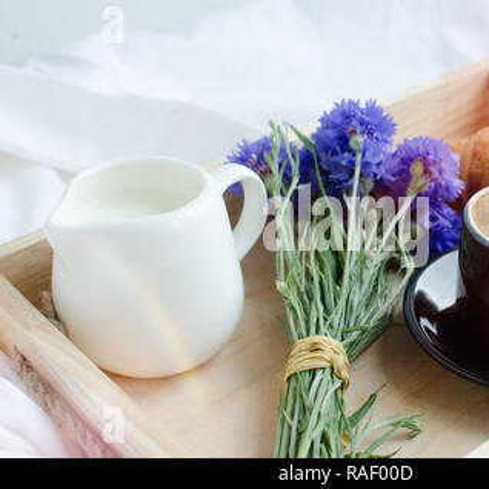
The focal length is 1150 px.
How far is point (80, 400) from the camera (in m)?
0.486
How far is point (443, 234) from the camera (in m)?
0.608
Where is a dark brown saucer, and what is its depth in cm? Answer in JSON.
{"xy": [471, 352], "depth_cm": 53.8}
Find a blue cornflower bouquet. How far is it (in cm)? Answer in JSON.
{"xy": [348, 257], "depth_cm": 56.3}
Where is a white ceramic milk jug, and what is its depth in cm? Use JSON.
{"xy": [151, 262], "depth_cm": 49.6}
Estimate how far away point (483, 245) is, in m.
0.516
